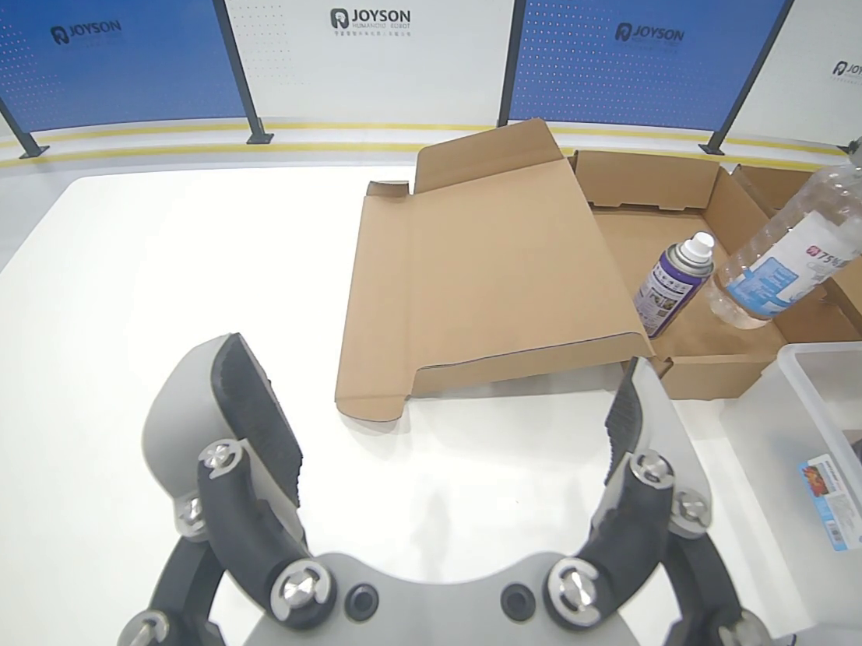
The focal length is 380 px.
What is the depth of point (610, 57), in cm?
193.0
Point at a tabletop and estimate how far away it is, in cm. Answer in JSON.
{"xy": [144, 263], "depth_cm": 42.2}
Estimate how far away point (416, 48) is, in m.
1.881
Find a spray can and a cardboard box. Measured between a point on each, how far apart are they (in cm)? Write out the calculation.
Spray can: pixel (673, 286), depth ≈ 32.8 cm
Cardboard box: pixel (649, 177), depth ≈ 48.2 cm
Difference in the image plane ≈ 18.1 cm
Depth difference = 48.2 − 32.8 = 15.4 cm
Distance = √(difference in the image plane² + depth difference²) = √(18.1² + 15.4²) = 23.8 cm
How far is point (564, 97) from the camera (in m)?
2.097
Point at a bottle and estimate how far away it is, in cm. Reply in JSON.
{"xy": [786, 254], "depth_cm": 26.9}
